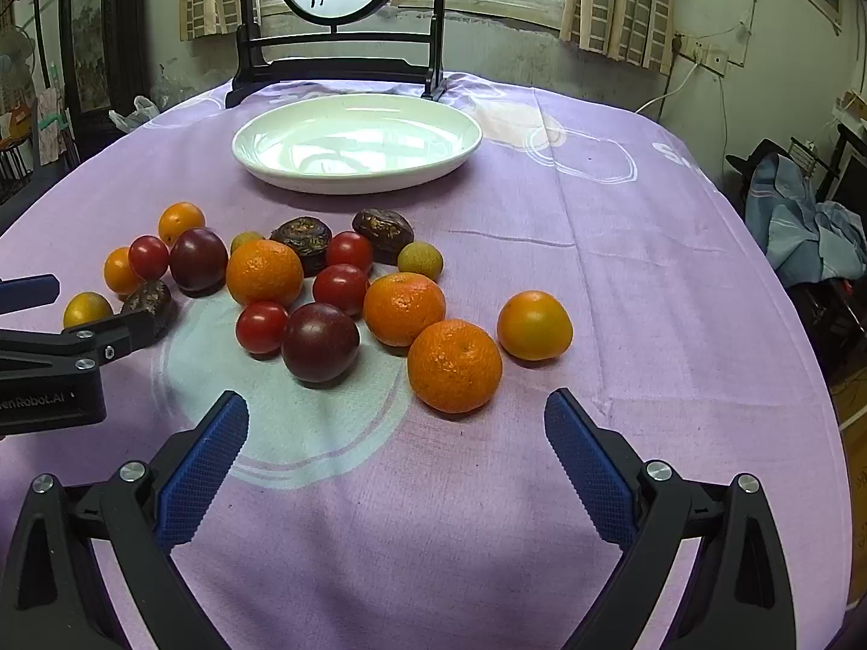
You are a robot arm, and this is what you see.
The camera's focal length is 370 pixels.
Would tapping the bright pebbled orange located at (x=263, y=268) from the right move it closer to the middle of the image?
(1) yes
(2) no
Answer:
(2) no
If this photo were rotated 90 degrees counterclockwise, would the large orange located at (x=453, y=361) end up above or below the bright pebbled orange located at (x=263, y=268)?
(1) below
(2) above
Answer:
(2) above
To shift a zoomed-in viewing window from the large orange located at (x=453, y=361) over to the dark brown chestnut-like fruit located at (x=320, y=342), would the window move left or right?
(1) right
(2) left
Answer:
(2) left
